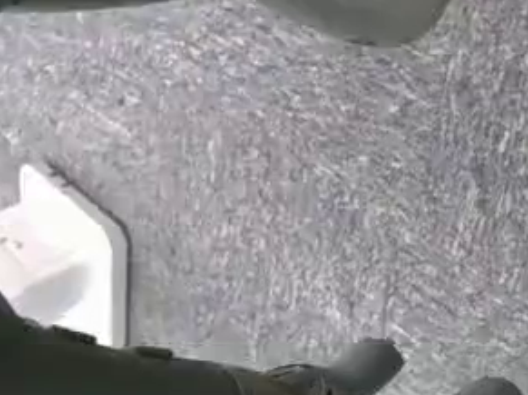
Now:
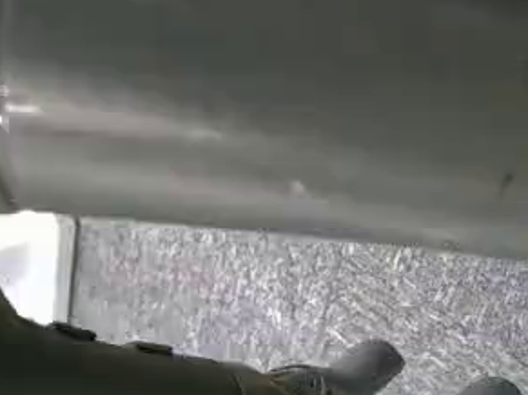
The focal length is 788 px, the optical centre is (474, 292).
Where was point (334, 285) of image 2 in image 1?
[392, 278]
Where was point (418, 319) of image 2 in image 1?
[483, 305]
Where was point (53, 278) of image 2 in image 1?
[108, 298]
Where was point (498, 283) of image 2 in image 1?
out of view
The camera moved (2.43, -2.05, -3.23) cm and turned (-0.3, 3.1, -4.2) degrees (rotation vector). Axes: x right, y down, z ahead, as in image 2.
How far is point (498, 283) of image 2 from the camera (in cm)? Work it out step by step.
In image 1: out of view, so can't triangulate
Depth ≈ 78.2 cm
